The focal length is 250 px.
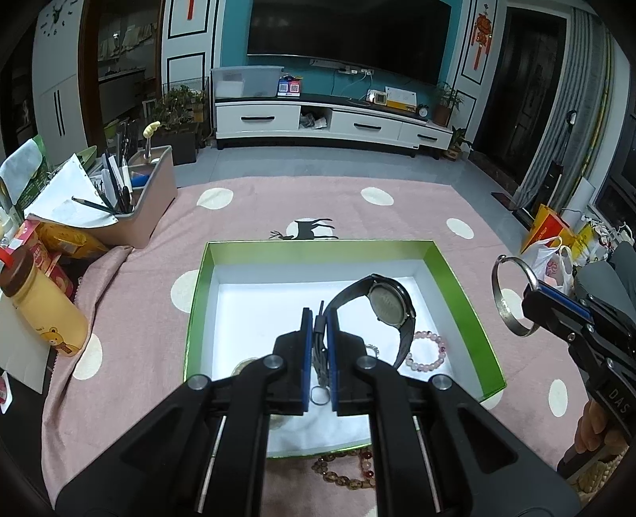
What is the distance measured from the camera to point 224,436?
0.146 feet

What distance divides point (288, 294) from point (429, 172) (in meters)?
1.935

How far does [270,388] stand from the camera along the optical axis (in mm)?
70

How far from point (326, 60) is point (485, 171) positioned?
2.066 meters

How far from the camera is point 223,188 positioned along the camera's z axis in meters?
0.438

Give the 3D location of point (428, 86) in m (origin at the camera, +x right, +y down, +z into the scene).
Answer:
(1.037, -1.555, 1.741)

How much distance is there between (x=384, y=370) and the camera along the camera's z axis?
7.4 centimetres

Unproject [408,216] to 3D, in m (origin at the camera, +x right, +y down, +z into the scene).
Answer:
(0.180, -0.072, 0.459)

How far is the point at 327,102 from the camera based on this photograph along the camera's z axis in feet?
5.015

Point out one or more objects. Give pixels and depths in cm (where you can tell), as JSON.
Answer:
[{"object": "dark bead bracelet", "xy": [350, 473]}, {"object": "beige pen bin", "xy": [147, 199], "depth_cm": 30.7}, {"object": "black watch", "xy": [392, 302], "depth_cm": 13.9}, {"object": "green box", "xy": [457, 278]}, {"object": "silver bangle", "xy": [513, 294]}, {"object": "pink bead bracelet", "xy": [427, 352]}]

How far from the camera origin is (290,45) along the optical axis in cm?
131.8

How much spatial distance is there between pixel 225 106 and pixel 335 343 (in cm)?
174.1

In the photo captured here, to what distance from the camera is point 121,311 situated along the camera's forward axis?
23.2 cm

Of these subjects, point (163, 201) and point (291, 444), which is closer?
point (291, 444)

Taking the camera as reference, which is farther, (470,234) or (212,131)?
(212,131)

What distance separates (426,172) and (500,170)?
114.1cm

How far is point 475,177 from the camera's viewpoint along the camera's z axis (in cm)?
199.7

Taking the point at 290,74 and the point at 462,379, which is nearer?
the point at 462,379
